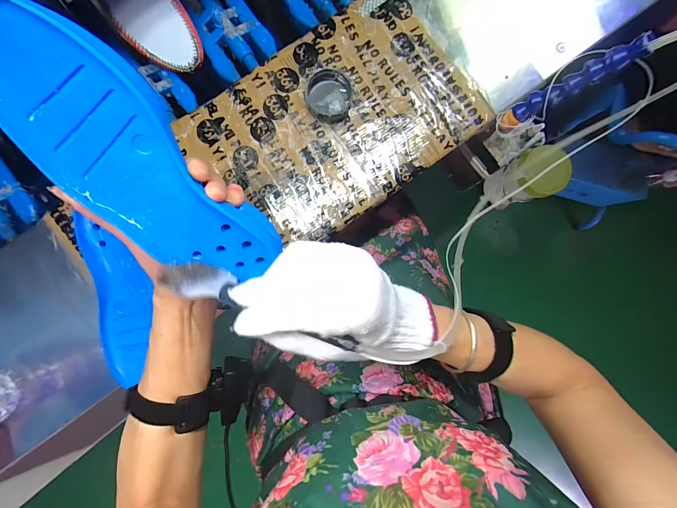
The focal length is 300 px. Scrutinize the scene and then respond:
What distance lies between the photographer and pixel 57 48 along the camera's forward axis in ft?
0.608

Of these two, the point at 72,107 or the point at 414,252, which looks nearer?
the point at 72,107

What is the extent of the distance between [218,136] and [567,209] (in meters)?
1.251

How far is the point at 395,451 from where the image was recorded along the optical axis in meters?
0.213

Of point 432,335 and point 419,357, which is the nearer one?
point 419,357

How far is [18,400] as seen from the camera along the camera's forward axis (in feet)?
1.283

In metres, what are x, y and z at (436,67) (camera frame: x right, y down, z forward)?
(0.135, -0.258, 0.419)

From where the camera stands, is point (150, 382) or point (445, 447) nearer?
point (445, 447)

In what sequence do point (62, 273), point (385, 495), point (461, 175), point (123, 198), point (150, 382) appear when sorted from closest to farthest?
point (385, 495) → point (123, 198) → point (150, 382) → point (62, 273) → point (461, 175)

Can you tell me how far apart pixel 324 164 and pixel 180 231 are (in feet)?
0.721

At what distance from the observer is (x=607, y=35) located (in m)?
0.441

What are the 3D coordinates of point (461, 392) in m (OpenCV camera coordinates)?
(0.155, 0.176, 0.384)

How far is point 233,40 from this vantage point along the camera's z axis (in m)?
0.433

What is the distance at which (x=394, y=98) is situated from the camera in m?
0.417

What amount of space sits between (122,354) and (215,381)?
0.468 feet

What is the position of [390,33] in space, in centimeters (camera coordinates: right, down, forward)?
(7.2, -30.5, 41.9)

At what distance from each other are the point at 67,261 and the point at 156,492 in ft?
1.031

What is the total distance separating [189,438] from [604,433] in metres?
0.360

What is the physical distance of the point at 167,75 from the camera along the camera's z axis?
1.449 feet

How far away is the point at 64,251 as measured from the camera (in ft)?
1.324

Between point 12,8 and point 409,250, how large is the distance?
0.483 metres

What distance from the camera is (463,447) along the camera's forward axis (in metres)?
0.209

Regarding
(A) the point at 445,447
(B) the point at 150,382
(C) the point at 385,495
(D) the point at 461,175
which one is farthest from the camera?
(D) the point at 461,175
